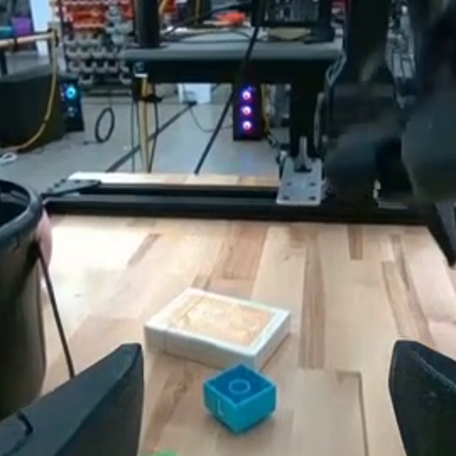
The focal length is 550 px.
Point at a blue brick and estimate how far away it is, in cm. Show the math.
Location: (238, 394)
Edge pixels: (218, 374), (264, 420)
Size in the image = sqrt((264 - 218)**2 + (420 - 374)**2) = 65 px
Physical size ~ 4.0 cm
Distance = focal length * physical size / size in the image = 550 * 4.0 / 65 = 33.8 cm
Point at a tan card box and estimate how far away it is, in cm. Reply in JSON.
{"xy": [217, 325], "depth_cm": 40.5}
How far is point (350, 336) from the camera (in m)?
0.42
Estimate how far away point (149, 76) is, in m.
1.17
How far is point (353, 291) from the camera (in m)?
0.48
